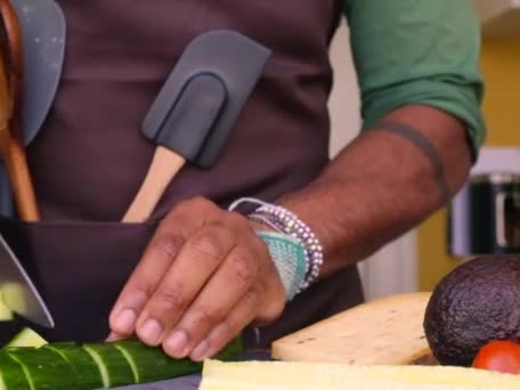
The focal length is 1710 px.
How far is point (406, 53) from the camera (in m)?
1.428
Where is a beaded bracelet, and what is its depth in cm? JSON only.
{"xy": [291, 230], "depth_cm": 128.7}
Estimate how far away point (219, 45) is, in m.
1.368
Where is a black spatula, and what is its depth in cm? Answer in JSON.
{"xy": [196, 110], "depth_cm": 134.5}
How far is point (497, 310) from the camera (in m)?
1.081
